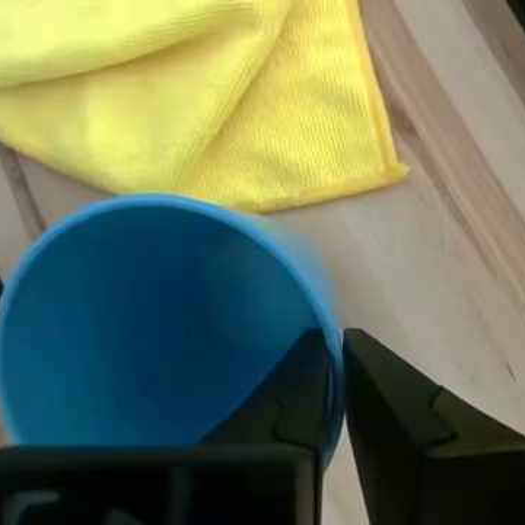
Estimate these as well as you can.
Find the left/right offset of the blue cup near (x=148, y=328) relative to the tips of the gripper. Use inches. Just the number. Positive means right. -2.2
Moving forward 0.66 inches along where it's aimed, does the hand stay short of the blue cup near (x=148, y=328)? Yes.
